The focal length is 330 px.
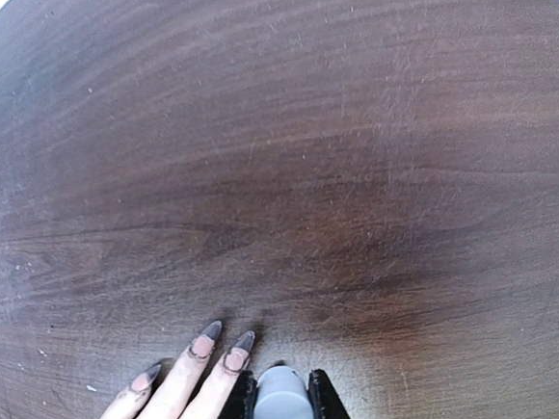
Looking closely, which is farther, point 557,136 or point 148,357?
point 148,357

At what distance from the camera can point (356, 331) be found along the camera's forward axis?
0.145 m

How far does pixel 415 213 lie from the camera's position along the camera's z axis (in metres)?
0.146

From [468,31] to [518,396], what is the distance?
202mm

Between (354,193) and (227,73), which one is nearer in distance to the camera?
(354,193)

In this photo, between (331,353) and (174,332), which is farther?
(174,332)

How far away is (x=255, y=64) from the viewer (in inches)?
7.04

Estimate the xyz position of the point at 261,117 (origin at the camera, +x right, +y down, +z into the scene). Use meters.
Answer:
(-0.010, -0.050, 0.172)

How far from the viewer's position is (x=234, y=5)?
19.1 cm

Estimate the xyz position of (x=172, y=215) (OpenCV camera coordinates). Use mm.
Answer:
(-61, 3, 178)

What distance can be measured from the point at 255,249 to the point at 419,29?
0.507ft

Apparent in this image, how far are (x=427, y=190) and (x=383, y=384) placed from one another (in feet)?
0.317

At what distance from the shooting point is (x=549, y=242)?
0.409ft

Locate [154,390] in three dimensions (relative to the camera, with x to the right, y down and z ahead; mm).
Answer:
(-73, 106, 161)

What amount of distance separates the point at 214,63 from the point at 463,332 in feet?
0.670

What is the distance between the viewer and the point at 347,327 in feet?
0.480

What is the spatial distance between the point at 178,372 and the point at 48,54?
1.039 feet

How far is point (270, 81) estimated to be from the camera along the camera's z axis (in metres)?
0.175

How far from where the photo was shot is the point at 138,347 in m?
0.173

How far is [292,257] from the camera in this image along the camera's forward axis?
6.21 inches

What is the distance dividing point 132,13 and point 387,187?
0.789ft
